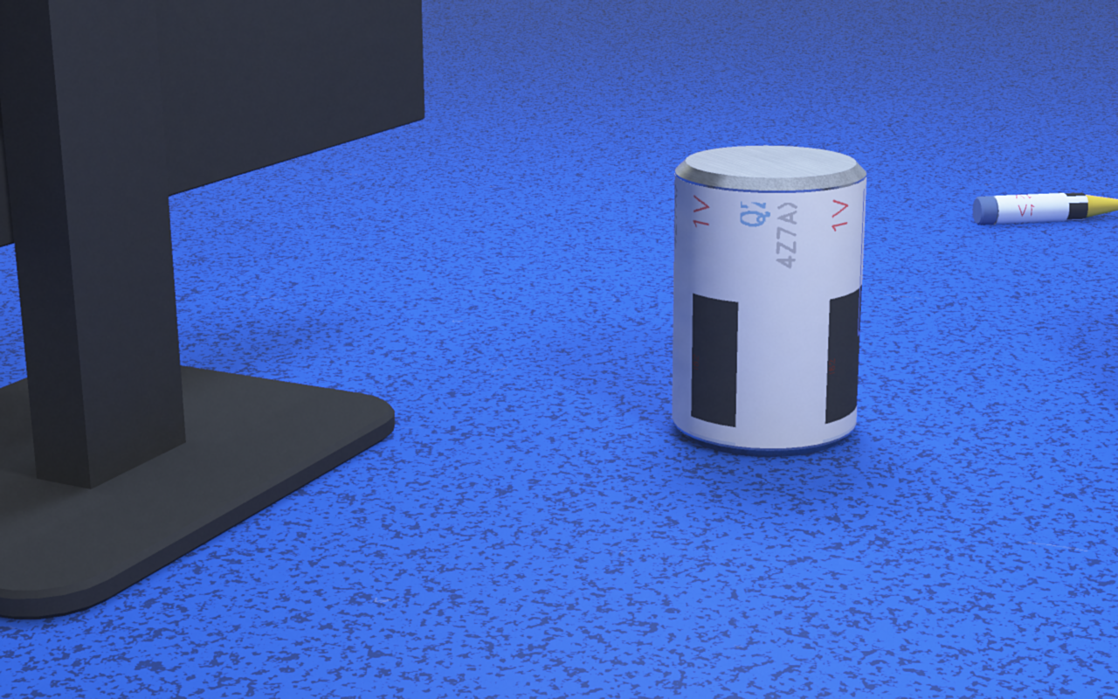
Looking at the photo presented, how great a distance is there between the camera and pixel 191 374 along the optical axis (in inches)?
30.80

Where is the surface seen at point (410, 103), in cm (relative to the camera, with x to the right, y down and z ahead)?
(-7.1, -11.7, 87.0)

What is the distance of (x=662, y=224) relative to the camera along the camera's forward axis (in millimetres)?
1098

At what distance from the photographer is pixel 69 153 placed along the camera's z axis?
620 millimetres

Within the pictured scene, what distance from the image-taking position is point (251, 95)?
75.4 cm

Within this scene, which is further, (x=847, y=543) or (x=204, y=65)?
(x=204, y=65)

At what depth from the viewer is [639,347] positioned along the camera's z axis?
33.50 inches

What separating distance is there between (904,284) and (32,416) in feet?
1.581

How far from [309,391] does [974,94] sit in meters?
0.963

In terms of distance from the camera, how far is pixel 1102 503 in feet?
2.158

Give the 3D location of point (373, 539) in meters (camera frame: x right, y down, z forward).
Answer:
(-0.064, 0.066, 0.631)

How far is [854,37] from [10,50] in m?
1.452

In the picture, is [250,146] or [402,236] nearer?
[250,146]

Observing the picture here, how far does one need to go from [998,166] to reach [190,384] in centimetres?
68.9

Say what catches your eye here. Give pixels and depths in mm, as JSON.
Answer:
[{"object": "marker", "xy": [1039, 208], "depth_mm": 1084}]

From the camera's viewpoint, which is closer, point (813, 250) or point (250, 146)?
point (813, 250)

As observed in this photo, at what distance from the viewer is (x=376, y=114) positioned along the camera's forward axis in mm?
844

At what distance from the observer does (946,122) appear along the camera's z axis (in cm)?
143.4
